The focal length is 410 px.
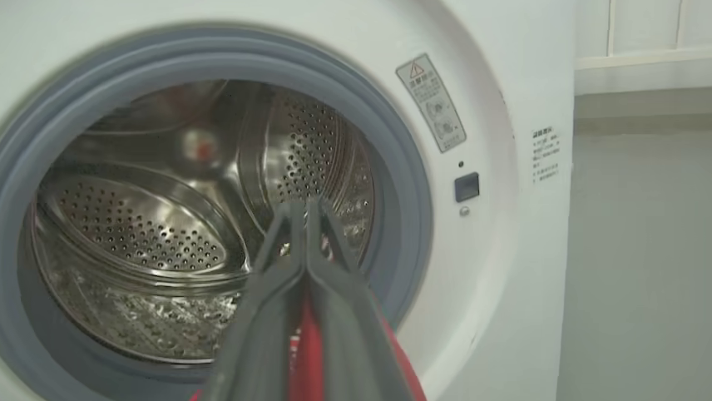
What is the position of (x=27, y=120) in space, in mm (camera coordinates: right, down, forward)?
(-189, -46, 213)

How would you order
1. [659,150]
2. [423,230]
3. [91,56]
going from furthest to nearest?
[659,150]
[423,230]
[91,56]

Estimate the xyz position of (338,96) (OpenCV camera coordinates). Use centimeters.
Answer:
(-1.3, -7.1, 28.0)

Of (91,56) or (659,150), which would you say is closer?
(91,56)

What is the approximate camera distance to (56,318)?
30.7 centimetres

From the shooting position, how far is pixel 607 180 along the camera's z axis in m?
1.219

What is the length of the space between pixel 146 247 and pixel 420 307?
19.68 inches

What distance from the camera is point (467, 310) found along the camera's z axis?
0.411 m

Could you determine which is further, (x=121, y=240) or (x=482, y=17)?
(x=121, y=240)

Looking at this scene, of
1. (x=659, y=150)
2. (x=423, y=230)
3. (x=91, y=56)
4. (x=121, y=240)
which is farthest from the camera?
(x=659, y=150)

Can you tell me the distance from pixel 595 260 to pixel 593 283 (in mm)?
76

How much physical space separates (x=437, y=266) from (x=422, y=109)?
14.9 centimetres

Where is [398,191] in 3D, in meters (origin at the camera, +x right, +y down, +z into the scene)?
(0.034, -0.007, 0.335)

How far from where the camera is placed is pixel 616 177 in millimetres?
1227

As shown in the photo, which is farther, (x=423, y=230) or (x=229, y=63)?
(x=423, y=230)

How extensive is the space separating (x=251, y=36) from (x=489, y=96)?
0.186 meters

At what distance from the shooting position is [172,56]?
0.232 metres

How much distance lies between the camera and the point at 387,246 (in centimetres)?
38.0

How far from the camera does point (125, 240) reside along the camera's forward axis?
65.2 centimetres

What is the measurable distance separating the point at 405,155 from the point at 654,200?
1.061 meters

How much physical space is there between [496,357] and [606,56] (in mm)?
1597

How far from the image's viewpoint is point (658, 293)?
83.3 cm

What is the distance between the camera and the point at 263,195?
28.00 inches
